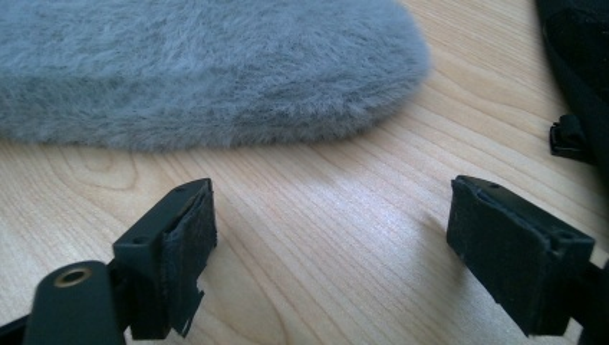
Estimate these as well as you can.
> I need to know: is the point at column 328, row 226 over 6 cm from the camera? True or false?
true
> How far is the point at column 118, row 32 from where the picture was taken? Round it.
11 cm
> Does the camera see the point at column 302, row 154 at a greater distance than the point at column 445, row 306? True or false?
true
